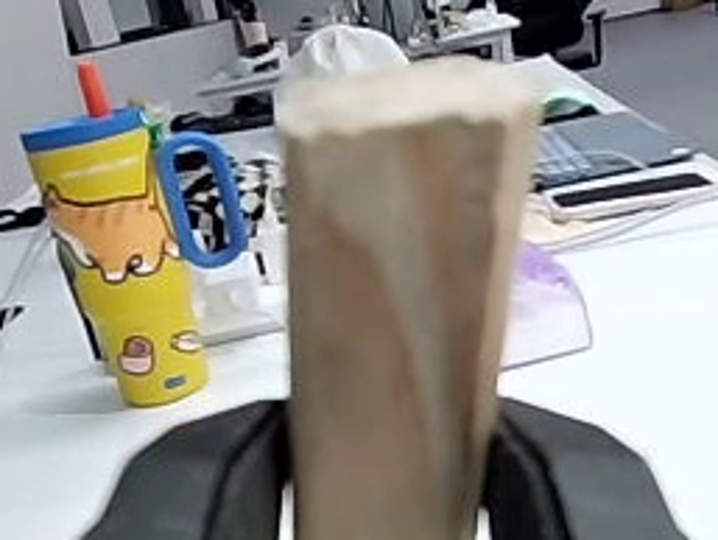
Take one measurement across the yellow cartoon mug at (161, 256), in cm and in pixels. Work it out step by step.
Physical size ≈ 20.5 cm
Edge pixels: (113, 115), (206, 385)
Size in the image = √((206 - 113)² + (385 - 115)²) = 286 px
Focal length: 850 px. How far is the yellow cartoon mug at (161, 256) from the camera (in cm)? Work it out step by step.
Distance from the camera = focal length · physical size / size in the image = 850 · 20.5 / 286 = 60.9 cm
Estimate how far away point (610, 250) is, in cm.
74.0
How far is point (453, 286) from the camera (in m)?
0.08
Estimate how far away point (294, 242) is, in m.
0.08
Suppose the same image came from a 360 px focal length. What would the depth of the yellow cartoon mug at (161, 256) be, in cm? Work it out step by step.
Distance from the camera = focal length · physical size / size in the image = 360 · 20.5 / 286 = 25.8 cm
